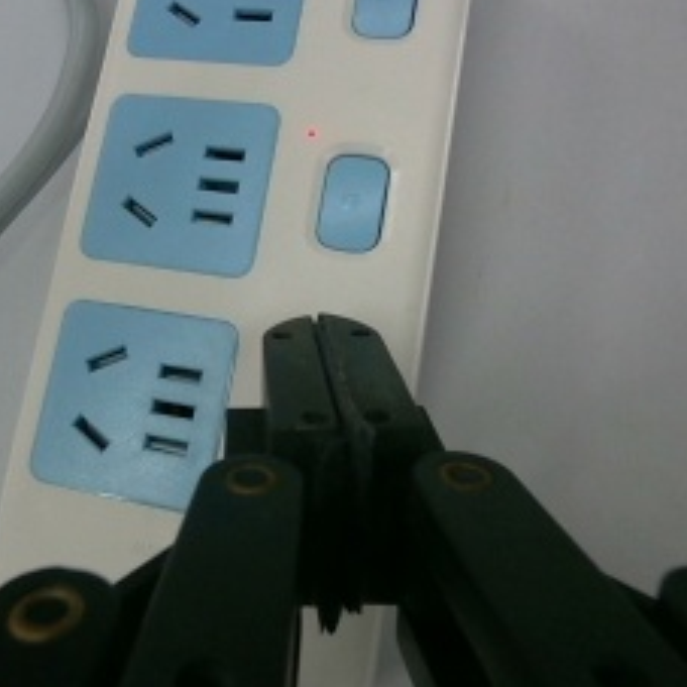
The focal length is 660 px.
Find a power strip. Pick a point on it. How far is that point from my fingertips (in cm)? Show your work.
Where the fingertips would meet: pixel (319, 370), depth ≈ 11.4 cm
Power strip: pixel (255, 204), depth ≈ 12.2 cm
Ahead = object depth - fingertip depth = 12.2 - 11.4 = 0.8 cm
Right of the fingertips ≈ -1.1 cm
Down from the fingertips ≈ -3.0 cm
Total distance = √(ahead² + right² + down²) = √(0.8² + (-1.1)² + (-3.0)²) = 3.3 cm
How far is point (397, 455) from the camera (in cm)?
7.6
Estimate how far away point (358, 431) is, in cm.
7.6
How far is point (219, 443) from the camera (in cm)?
11.4
